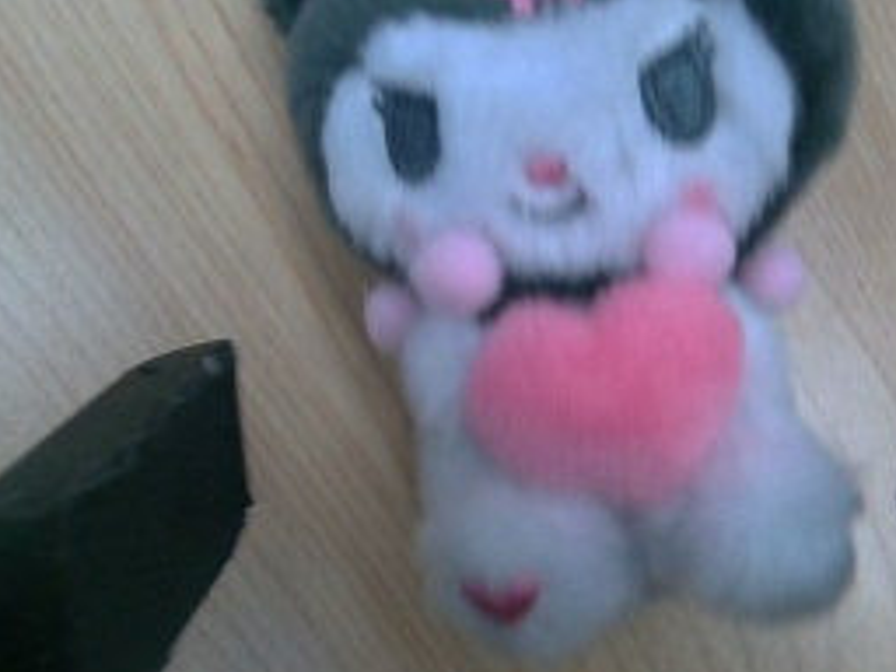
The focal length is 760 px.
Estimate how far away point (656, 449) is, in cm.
8.0
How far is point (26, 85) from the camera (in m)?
0.129
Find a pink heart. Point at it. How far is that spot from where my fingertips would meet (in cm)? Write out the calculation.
Where the fingertips would meet: at (566, 376), depth ≈ 11.2 cm
Pink heart: at (603, 386), depth ≈ 8.0 cm
Forward = object depth − fingertip depth = 8.0 − 11.2 = -3.2 cm
Right of the fingertips ≈ 0.1 cm
Down from the fingertips ≈ -0.1 cm
Straight-line distance = √(forward² + right² + down²) = √((-3.2)² + 0.1² + (-0.1)²) = 3.2 cm
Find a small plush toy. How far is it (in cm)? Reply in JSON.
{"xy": [572, 71], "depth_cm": 8.9}
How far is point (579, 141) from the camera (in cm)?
8.2
